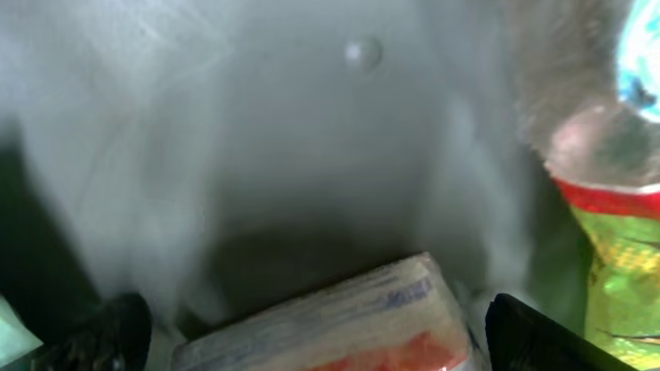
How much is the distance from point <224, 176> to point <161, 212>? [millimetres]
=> I'd say 17 millimetres.
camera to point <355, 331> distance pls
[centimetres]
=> The camera is 7.3 centimetres from point <355, 331>.
